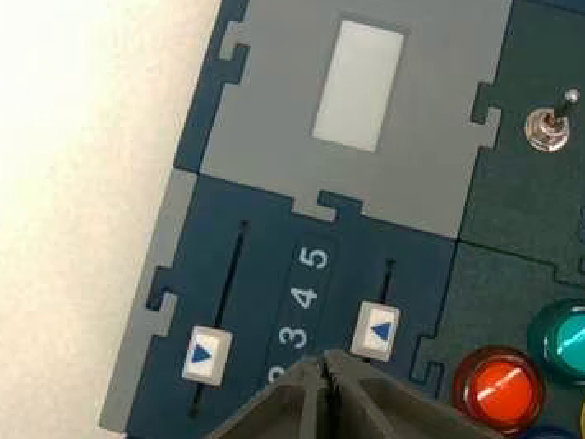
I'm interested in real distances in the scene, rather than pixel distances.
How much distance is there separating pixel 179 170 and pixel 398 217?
0.084 m

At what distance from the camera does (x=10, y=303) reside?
34.8cm

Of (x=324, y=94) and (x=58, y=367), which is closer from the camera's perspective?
(x=324, y=94)

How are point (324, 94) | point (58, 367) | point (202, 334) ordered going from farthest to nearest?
point (58, 367) → point (324, 94) → point (202, 334)

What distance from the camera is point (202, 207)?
10.50 inches

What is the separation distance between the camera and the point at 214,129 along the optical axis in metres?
0.273

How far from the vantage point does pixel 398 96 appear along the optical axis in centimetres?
27.6

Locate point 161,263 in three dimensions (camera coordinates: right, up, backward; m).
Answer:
(-0.048, -0.017, -0.263)

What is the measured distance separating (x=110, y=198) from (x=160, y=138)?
0.128ft

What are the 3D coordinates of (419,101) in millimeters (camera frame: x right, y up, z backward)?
(48, 45, -276)

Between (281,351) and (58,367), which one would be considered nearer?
(281,351)

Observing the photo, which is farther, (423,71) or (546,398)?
(423,71)

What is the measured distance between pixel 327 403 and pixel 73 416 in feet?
0.829

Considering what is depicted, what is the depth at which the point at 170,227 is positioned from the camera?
0.265 meters

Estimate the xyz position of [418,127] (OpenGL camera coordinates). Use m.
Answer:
(0.047, 0.035, -0.274)

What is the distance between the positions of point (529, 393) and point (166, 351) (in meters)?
0.130

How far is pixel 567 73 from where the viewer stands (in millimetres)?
278

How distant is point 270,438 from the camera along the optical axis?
0.313ft

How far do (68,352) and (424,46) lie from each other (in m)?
0.217

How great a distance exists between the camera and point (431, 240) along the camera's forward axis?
10.43 inches

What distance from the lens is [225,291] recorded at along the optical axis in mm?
262

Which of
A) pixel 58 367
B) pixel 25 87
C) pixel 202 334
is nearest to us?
pixel 202 334

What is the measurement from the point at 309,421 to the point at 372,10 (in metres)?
0.214
